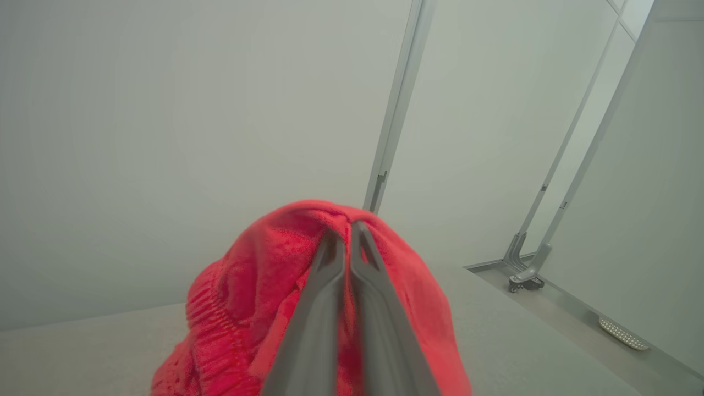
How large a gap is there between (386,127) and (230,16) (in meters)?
0.41

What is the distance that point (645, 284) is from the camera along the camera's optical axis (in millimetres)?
911

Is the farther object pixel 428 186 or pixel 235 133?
pixel 428 186

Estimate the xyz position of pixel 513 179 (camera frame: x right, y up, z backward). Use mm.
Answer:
(665, 123, -1092)

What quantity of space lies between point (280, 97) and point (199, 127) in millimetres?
166

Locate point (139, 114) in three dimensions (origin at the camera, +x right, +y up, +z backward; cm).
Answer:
(-36.6, 16.5, -45.3)

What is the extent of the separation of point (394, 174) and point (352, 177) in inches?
5.34

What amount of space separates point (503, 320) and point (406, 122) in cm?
51.5

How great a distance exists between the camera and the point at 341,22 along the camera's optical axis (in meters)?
0.54

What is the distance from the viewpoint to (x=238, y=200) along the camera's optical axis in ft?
1.98

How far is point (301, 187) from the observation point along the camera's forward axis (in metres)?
0.66

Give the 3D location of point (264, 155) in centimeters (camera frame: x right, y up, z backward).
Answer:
(-19.0, 11.7, -58.9)

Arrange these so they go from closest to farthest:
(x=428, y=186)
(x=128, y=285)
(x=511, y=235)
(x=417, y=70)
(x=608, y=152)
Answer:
(x=128, y=285), (x=417, y=70), (x=428, y=186), (x=608, y=152), (x=511, y=235)

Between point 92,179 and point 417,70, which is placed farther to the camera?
point 417,70

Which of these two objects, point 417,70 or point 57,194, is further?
point 417,70

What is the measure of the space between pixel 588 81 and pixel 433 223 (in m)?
0.88

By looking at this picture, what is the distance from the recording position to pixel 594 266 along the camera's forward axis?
41.36 inches

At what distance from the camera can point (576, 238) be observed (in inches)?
43.72

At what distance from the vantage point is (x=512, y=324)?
461 millimetres

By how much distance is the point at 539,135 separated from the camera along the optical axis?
3.419 feet

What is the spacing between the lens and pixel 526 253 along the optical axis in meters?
1.34

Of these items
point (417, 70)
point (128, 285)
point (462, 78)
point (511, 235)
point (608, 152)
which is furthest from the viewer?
point (511, 235)

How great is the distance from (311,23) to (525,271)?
52.20 inches
